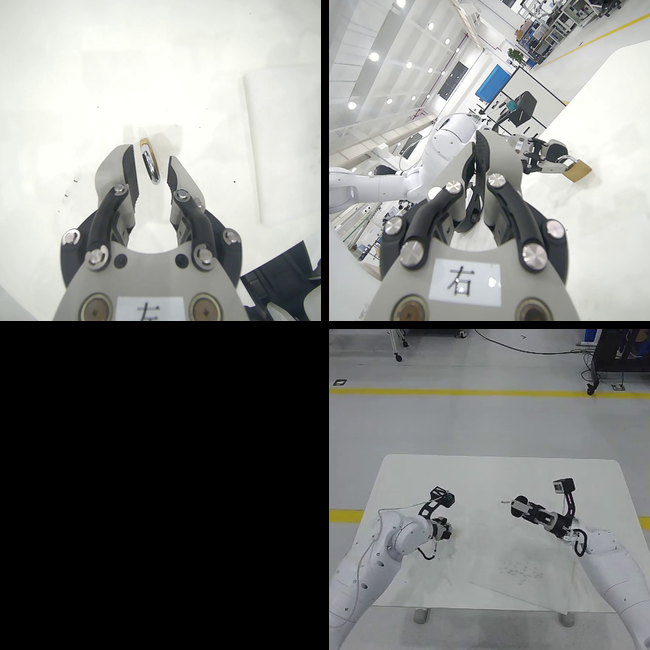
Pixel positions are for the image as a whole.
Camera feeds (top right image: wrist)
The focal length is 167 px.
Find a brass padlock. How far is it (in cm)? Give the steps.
Pixel: (577, 172)
Edge pixels: (568, 178), (581, 160)
Apparent size = sqrt((581 - 568)^2 + (178 - 160)^2) = 22 px
Physical size ≈ 4.3 cm
Depth = focal length * physical size / apparent size = 167 * 4.3 / 22 = 32.6 cm
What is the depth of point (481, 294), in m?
0.05
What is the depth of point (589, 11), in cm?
373.1
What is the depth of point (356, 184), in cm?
49.7
